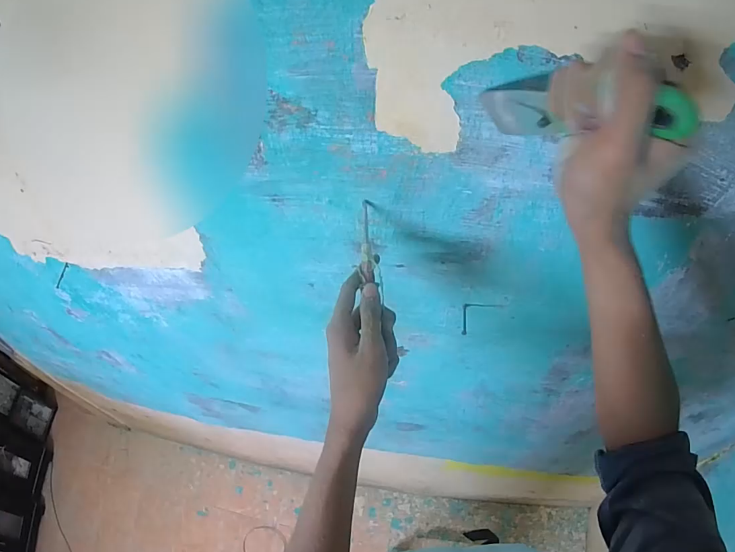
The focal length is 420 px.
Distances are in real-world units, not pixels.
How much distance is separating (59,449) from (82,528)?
0.646m

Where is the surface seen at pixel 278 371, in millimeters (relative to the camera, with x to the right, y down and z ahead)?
(-197, 205, 878)

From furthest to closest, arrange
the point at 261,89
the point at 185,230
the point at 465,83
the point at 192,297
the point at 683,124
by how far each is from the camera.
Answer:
1. the point at 192,297
2. the point at 185,230
3. the point at 261,89
4. the point at 465,83
5. the point at 683,124

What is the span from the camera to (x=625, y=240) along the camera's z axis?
22.1cm

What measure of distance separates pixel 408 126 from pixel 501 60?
0.102m

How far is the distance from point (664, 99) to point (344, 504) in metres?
0.415

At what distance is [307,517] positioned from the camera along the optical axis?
1.135 feet

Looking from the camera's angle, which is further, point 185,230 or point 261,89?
point 185,230

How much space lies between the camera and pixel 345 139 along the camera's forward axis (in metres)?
0.369

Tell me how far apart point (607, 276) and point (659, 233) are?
0.203 metres

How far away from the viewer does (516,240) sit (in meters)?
0.428

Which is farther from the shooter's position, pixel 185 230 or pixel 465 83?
pixel 185 230

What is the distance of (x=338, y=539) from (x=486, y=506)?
181.2 centimetres

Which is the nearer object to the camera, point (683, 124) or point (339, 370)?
point (683, 124)

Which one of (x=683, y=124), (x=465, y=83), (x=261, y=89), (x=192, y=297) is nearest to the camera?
(x=683, y=124)

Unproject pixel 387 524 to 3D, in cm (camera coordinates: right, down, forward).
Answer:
(9.2, 122.5, 179.2)

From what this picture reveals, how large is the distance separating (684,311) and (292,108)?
528 millimetres

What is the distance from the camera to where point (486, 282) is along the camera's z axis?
0.497 m

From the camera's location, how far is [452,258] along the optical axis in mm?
475

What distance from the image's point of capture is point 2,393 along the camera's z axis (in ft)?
5.925

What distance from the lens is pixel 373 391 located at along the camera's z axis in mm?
362

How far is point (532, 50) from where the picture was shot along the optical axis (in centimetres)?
26.1

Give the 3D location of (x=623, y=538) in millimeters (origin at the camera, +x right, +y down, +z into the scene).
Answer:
(221, 216, 250)
